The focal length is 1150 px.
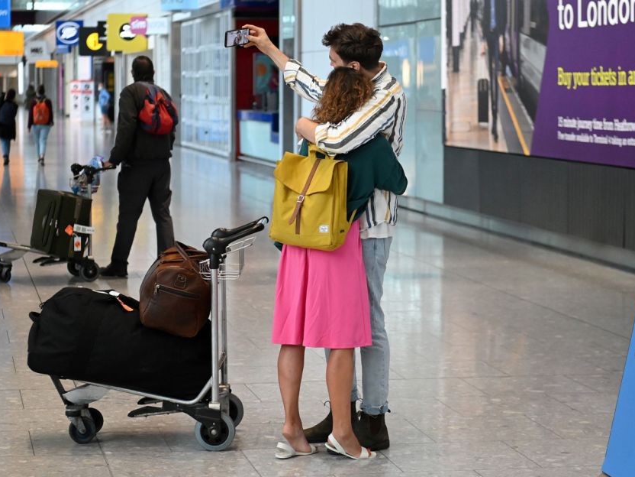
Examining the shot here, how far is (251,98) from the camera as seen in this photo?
81.8ft

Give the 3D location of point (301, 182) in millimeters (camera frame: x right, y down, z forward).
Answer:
(-60, -207, 4234)

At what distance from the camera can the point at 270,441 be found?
4.65 metres

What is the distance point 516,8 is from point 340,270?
753 centimetres

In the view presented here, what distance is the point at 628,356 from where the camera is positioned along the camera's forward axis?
12.7 ft

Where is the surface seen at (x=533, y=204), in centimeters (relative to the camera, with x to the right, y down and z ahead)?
(207, -32, 1099)

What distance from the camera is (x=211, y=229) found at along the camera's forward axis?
12.0 meters

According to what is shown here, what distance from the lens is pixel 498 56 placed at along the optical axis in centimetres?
1170

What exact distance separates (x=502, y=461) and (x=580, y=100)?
6.11 m

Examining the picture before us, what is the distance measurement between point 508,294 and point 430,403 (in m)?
3.10

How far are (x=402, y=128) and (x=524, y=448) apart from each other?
1.36 meters

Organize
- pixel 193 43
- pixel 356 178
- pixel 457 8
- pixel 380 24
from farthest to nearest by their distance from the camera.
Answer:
1. pixel 193 43
2. pixel 380 24
3. pixel 457 8
4. pixel 356 178

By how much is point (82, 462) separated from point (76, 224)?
4.47 metres

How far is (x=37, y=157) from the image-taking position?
24.1m

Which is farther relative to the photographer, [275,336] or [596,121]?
[596,121]

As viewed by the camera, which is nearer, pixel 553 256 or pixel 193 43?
pixel 553 256

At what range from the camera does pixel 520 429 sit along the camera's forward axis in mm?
4858

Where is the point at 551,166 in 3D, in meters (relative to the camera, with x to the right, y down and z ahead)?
(2.15, -0.66, 10.57)

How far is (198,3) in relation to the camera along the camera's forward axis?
85.1 ft

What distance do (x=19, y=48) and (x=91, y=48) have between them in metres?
14.5

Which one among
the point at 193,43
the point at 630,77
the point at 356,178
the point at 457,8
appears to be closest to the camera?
the point at 356,178

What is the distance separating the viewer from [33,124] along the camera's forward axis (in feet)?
74.1
